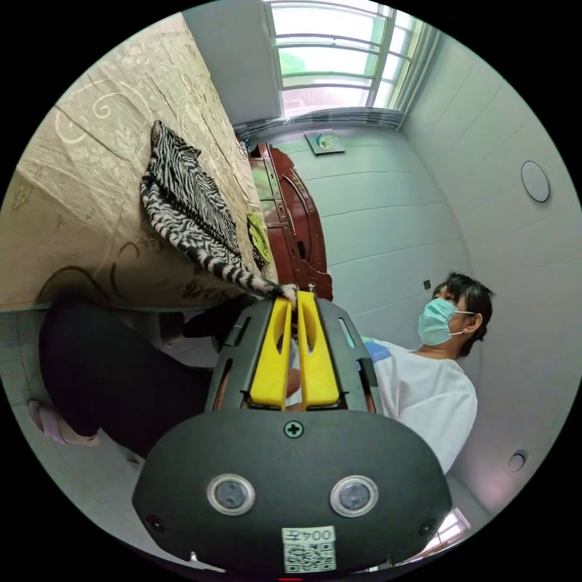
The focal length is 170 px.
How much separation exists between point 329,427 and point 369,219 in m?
2.450

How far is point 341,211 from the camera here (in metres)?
2.044

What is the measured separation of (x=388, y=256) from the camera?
2.008 m

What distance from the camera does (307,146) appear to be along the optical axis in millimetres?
2084

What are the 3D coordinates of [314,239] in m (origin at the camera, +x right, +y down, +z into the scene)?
(0.257, -0.693, 2.014)

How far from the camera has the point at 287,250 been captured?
71.27 inches

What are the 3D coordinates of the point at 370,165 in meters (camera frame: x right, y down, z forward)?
(1.171, -2.016, 2.018)

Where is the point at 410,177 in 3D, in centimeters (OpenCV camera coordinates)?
(188.3, -193.2, 198.4)

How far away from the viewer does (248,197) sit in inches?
63.76

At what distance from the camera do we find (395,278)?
2.010 meters

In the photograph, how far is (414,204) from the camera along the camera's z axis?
6.502 ft

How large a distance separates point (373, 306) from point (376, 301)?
2.72 inches

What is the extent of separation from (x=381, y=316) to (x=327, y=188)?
1858 millimetres

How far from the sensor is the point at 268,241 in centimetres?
160.8

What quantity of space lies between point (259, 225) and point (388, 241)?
1.663 metres

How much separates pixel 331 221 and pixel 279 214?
0.678 meters

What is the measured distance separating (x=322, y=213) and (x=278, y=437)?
7.684 feet

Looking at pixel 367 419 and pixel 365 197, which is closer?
pixel 367 419

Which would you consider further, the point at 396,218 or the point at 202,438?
the point at 396,218

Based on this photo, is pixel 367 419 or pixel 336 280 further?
pixel 336 280

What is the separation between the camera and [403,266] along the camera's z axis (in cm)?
200.2
